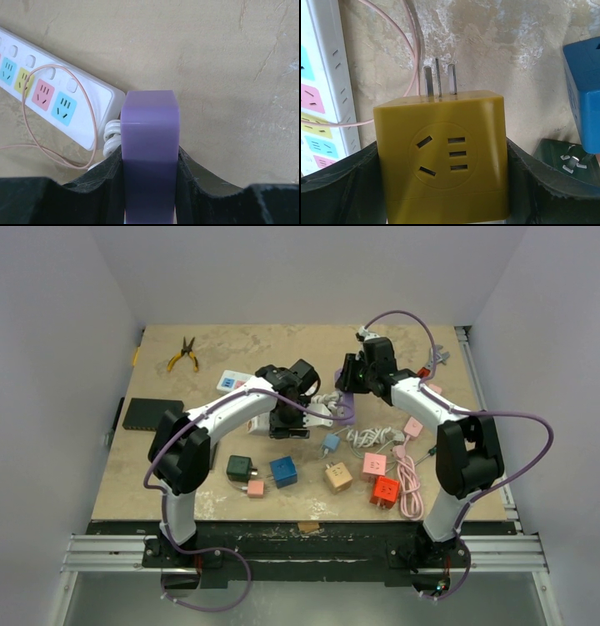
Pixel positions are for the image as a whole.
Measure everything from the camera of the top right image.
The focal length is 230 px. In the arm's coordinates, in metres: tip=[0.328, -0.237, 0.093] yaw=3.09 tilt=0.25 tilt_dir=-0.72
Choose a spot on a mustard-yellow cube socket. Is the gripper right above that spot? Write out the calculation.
Mustard-yellow cube socket: pixel (442, 154)
Going straight down, the gripper lands at: (468, 73)
Error right in the image: about 0.005 m (measured in the arm's xy plane; from this camera angle, the point appears left of the landing spot)
Error up in the image: about 0.029 m (measured in the arm's xy plane; from this camera angle, the point appears below the landing spot)
Image right, in the arm's axes = (cos(yaw), sin(yaw)) = (cos(3.09), sin(3.09)) = (-0.999, 0.052)
Image up, in the arm's axes = (-sin(yaw), cos(yaw)) = (-0.052, -0.999)
Move = error right * image right + error up * image up = 0.005 * (-0.999, 0.052) + 0.029 * (-0.052, -0.999) = (-0.007, -0.029) m
Target = tip + move = (0.328, -0.237) + (-0.007, -0.029) = (0.321, -0.266) m
Distance to move = sqrt((-0.007)^2 + (-0.029)^2) = 0.030 m
Lined up (within 0.02 m)? 0.030 >= 0.02, so no
